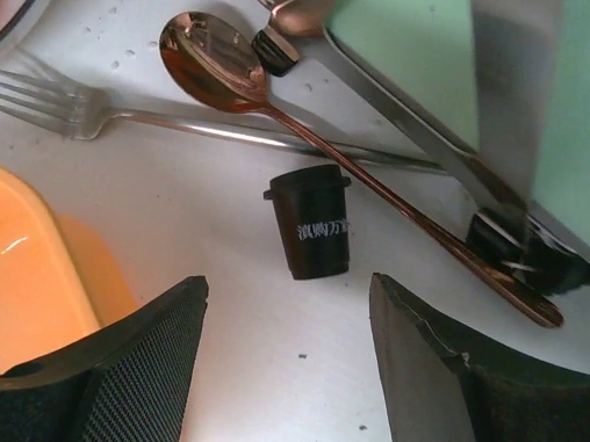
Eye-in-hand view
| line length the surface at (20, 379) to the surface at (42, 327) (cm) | 16.0 |
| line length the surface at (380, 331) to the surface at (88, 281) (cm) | 10.2 |
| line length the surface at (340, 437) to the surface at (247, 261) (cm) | 8.4 |
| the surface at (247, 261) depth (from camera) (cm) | 20.3 |
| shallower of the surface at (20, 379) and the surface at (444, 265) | surface at (20, 379) |
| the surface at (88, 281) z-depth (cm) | 15.9 |
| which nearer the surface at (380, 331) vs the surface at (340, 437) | surface at (380, 331) |
